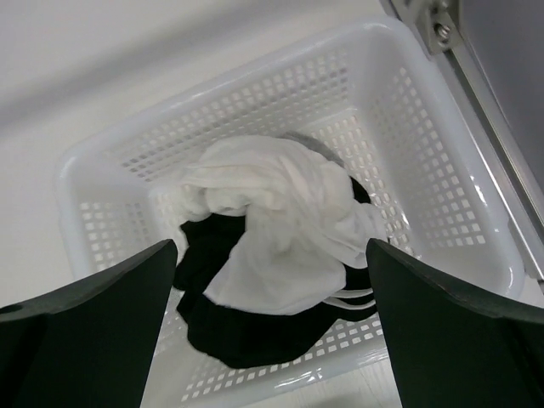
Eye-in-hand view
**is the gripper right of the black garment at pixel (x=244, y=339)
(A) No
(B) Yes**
(B) Yes

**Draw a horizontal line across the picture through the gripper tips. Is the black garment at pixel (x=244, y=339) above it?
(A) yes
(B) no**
(B) no

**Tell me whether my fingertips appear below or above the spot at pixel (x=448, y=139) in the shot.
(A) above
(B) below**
(B) below

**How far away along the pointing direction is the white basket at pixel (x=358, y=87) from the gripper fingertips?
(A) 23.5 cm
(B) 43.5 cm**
(A) 23.5 cm

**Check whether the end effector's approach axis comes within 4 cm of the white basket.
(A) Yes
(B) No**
(B) No

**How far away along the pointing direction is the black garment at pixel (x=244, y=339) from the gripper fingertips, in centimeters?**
0.7 cm

